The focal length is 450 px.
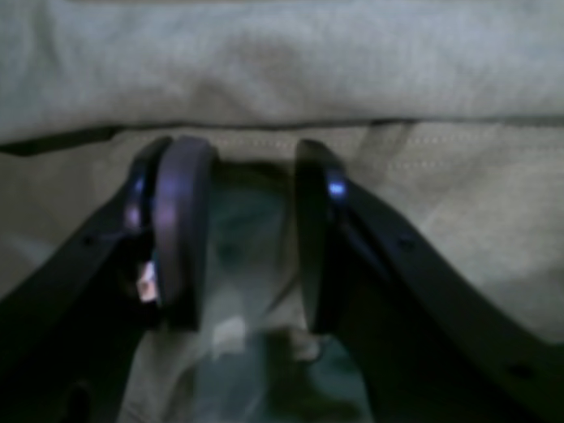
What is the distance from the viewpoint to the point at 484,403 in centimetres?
5.8

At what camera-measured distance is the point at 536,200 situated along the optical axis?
11.9 cm

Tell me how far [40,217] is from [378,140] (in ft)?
0.32

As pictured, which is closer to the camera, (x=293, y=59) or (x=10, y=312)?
(x=10, y=312)

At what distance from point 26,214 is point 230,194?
61mm

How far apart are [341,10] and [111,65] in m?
0.06

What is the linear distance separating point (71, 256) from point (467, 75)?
103mm

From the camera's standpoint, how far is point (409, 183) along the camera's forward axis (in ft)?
0.39

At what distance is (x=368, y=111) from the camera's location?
0.11 metres

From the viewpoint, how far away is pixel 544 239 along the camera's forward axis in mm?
119

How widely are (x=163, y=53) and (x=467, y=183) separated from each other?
8.4 centimetres

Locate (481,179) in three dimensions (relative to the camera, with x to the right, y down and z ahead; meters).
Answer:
(0.051, -0.008, 0.119)

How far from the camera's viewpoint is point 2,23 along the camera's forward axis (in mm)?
110

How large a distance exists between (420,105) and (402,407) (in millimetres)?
73

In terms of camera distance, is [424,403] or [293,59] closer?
[424,403]

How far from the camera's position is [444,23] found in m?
0.12

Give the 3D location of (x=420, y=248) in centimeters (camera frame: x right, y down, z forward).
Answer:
(2.4, 0.7, 8.1)

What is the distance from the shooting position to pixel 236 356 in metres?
0.12

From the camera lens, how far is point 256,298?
0.392ft

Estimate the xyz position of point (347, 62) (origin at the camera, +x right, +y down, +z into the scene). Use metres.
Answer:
(0.016, -0.037, 0.112)

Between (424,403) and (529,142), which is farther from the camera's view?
(529,142)
